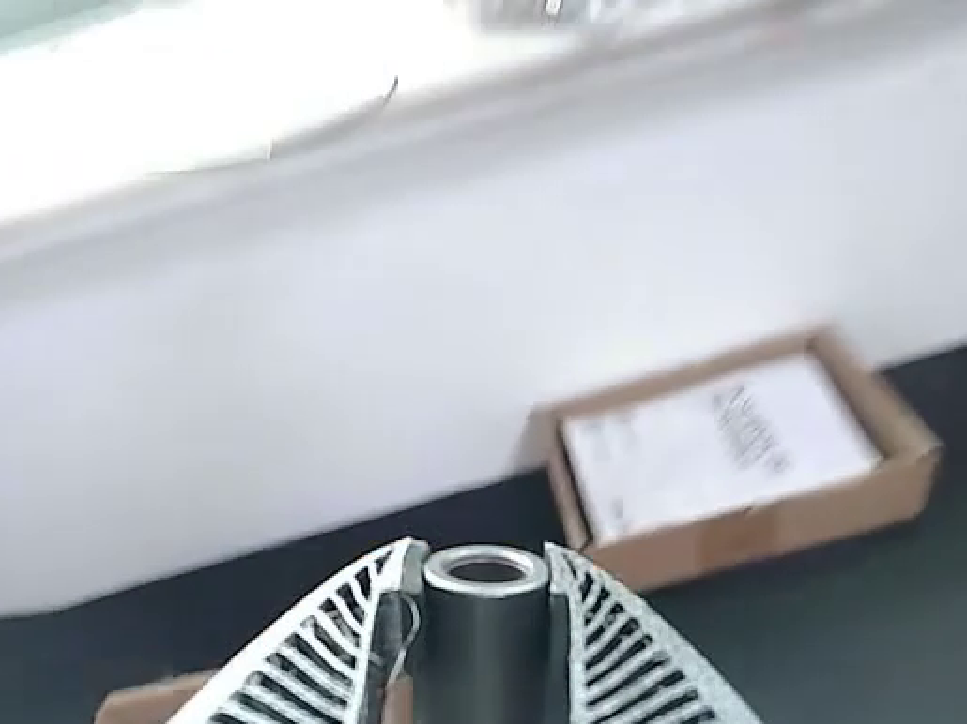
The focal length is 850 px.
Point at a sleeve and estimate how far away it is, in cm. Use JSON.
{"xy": [485, 723], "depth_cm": 12.2}
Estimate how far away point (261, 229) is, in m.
0.41
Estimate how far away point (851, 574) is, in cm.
43.4
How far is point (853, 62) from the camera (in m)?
0.39
